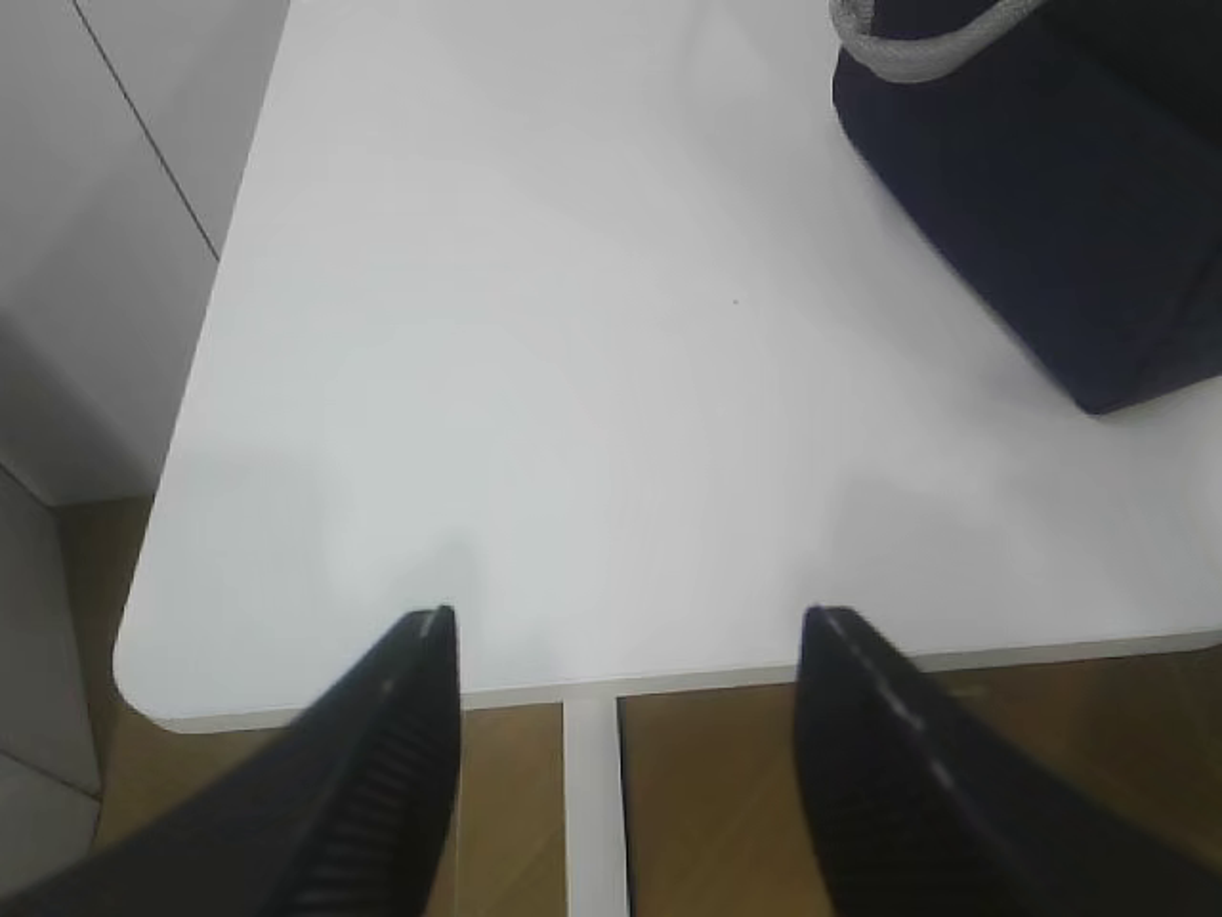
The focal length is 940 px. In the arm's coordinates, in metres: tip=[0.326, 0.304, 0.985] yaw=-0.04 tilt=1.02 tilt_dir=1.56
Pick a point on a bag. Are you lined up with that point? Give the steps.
Bag: pixel (1045, 134)
Spot straight below the gripper: below the picture
Error right in the picture ≈ 0.144 m
Error up in the picture ≈ 0.244 m
Picture right, in the arm's axes = (cos(yaw), sin(yaw)) = (cos(-0.04), sin(-0.04)) = (0.999, -0.040)
Picture up, in the arm's axes = (-sin(yaw), cos(yaw)) = (0.040, 0.999)
Move = error right × picture right + error up × picture up = 0.144 × (0.999, -0.040) + 0.244 × (0.040, 0.999) = (0.154, 0.238) m
Target = tip + move = (0.326, 0.304) + (0.154, 0.238) = (0.480, 0.542) m
Length of the move = √(0.154² + 0.238²) = 0.283 m
Lined up (within 0.02 m)? 0.283 ≥ 0.02, so no
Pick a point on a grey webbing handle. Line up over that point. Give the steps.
Grey webbing handle: pixel (898, 58)
Spot straight below the gripper: below the picture
Error right in the picture ≈ 0.088 m
Error up in the picture ≈ 0.249 m
Picture right, in the arm's axes = (cos(yaw), sin(yaw)) = (cos(-0.04), sin(-0.04)) = (0.999, -0.040)
Picture up, in the arm's axes = (-sin(yaw), cos(yaw)) = (0.040, 0.999)
Move = error right × picture right + error up × picture up = 0.088 × (0.999, -0.040) + 0.249 × (0.040, 0.999) = (0.098, 0.245) m
Target = tip + move = (0.326, 0.304) + (0.098, 0.245) = (0.424, 0.549) m
Length of the move = √(0.098² + 0.245²) = 0.264 m
Lined up before the move (within 0.02 m)? 0.264 ≥ 0.02, so no
